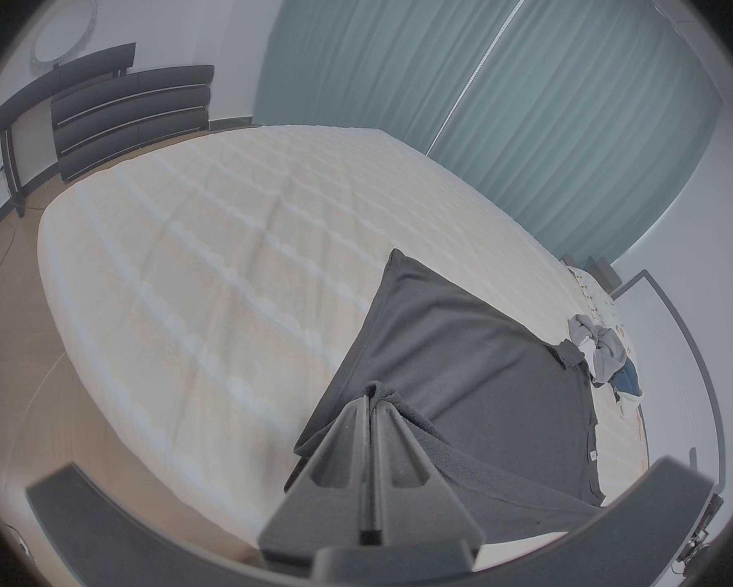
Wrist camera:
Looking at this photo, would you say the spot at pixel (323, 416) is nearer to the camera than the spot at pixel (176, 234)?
yes
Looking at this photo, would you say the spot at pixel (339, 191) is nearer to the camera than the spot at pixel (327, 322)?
no
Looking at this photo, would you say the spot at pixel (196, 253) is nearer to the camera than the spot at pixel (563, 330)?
yes
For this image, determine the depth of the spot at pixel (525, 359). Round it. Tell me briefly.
Maybe 0.30 m.
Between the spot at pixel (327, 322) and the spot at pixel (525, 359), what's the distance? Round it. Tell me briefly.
Just about 0.33 m.
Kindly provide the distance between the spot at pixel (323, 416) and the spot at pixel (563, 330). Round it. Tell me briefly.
It comes to 0.67 m.
